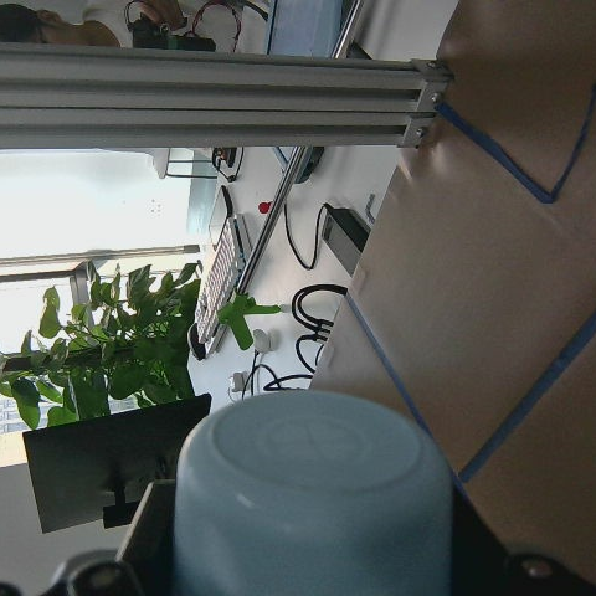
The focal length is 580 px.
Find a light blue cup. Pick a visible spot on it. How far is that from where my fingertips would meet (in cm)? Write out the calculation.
Where the fingertips would meet: at (299, 505), depth ≈ 16.0 cm
Light blue cup: at (313, 493), depth ≈ 10.3 cm
Forward = object depth - fingertip depth = 10.3 - 16.0 = -5.7 cm
Right of the fingertips ≈ -0.2 cm
Down from the fingertips ≈ -2.3 cm
Total distance = √(forward² + right² + down²) = √((-5.7)² + (-0.2)² + (-2.3)²) = 6.1 cm
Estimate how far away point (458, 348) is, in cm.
48.9
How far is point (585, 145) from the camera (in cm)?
35.9
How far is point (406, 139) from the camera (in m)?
0.487
